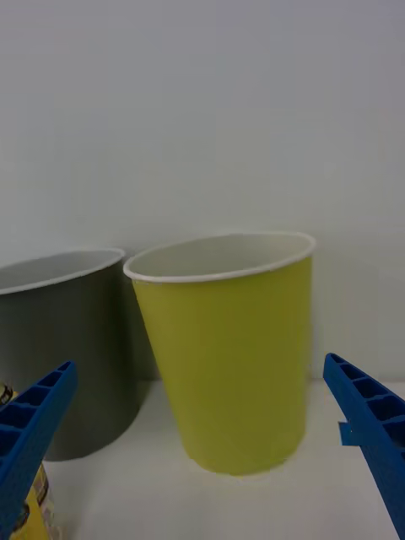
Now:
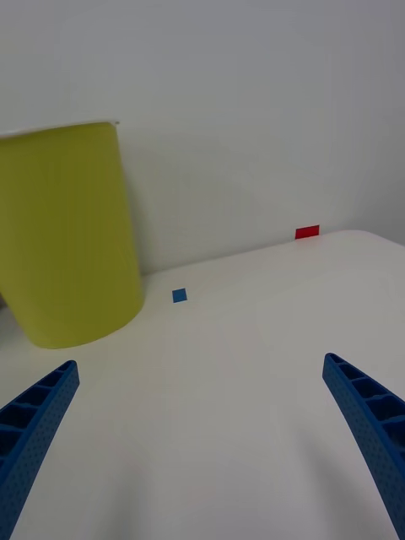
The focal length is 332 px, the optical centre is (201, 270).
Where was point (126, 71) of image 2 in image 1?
[318, 172]
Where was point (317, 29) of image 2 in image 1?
out of view
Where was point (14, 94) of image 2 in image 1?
[203, 191]
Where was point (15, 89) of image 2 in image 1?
[205, 187]
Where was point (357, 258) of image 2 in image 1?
out of view
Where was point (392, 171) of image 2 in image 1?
out of view
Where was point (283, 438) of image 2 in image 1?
out of view
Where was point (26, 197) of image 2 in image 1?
[212, 326]
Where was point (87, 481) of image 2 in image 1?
out of view
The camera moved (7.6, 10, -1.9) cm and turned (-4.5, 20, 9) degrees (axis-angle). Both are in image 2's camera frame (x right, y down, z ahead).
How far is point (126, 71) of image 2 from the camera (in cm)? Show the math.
Same point in image 1: (318, 172)
Lens distortion: small
With the camera's turn undone = (318, 172) rotated by (4.5, -20, -9) degrees = (181, 141)
Disparity in y = 141 - 71 = 70 px
Pixels from centre = 141 - 270 = -129 px
Depth = (focal length · move down - pixels from centre · move ahead) / disparity = (332 · 10 - (-129) · (-1.9)) / 70 = (3320 - 245.1) / 70 = 3074.9 / 70 = 43.9 cm
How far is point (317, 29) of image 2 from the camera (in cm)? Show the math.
Same point in image 1: out of view, so can't triangulate
Depth by eye ≈ 44.9 cm
